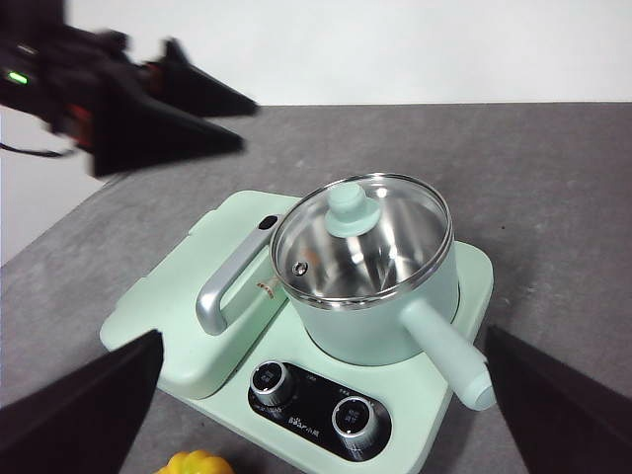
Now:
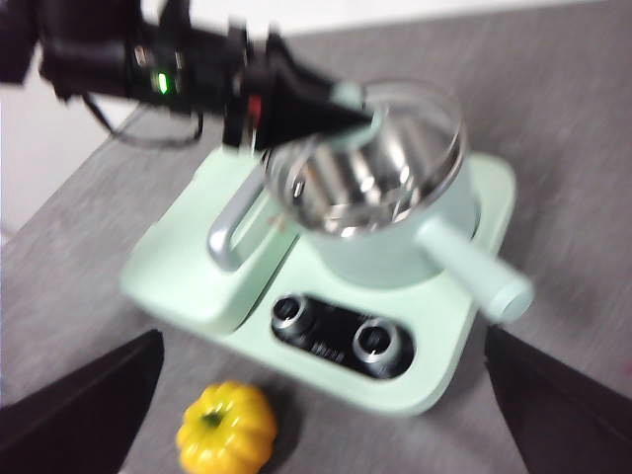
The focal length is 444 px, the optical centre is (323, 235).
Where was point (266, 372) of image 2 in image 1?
[237, 443]
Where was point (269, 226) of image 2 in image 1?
[258, 290]
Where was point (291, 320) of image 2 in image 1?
[270, 390]
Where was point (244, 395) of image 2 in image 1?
[212, 467]
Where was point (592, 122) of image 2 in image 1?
[567, 220]
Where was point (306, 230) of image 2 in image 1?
[295, 299]
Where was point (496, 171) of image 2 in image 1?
[477, 258]
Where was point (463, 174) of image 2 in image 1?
[448, 260]
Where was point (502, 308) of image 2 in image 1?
[478, 398]
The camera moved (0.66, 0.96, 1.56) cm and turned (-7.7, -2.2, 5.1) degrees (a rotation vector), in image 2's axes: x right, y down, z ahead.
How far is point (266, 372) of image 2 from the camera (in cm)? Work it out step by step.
Same point in image 1: (237, 443)
Lens distortion: small
Without the rotation = (237, 443) rotated by (7.7, 2.2, -5.1) degrees = (274, 379)
Parallax in x = 274 − 266 = 8 px, too small to triangulate
Depth by eye ≈ 43.5 cm
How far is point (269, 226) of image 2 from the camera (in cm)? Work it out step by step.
Same point in image 1: (258, 290)
Lens distortion: small
Without the rotation = (258, 290) rotated by (7.7, 2.2, -5.1) degrees = (278, 235)
Parallax in x = 278 − 269 = 9 px, too small to triangulate
Depth by eye ≈ 42.9 cm
